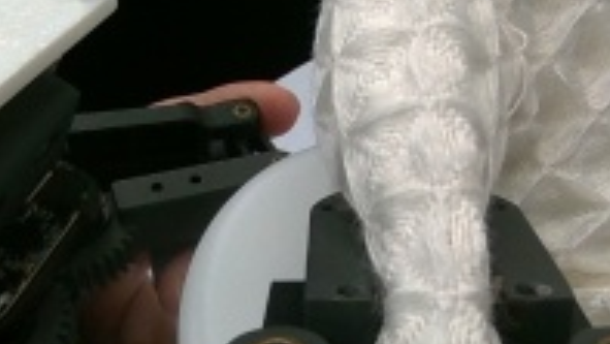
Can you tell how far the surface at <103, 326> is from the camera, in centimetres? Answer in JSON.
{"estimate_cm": 18.7}
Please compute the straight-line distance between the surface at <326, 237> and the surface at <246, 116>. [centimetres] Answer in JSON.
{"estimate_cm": 10.6}
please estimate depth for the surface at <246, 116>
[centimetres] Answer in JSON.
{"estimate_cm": 19.3}
